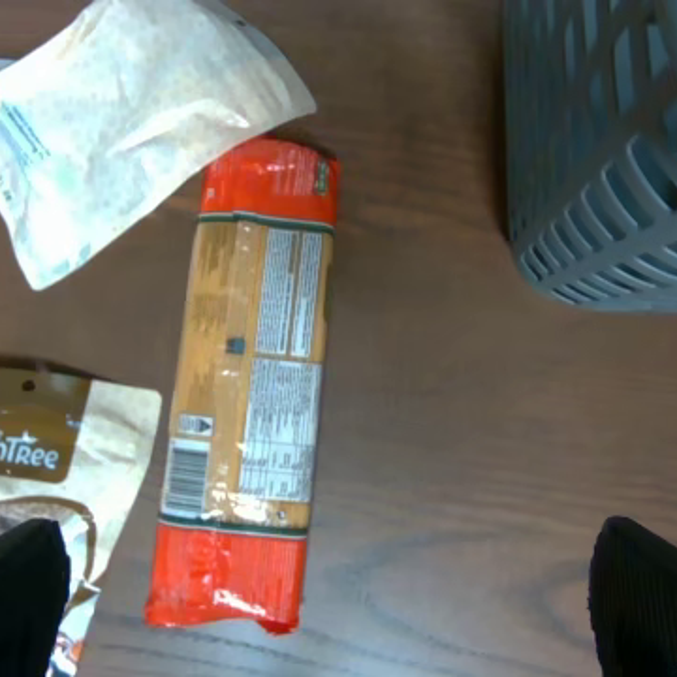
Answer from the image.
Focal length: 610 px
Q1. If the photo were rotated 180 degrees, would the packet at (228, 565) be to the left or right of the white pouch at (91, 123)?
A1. left

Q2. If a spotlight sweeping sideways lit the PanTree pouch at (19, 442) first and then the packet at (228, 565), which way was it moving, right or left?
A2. right

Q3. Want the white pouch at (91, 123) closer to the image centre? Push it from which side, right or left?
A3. left

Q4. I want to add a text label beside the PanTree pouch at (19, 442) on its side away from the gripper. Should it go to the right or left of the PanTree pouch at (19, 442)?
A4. left

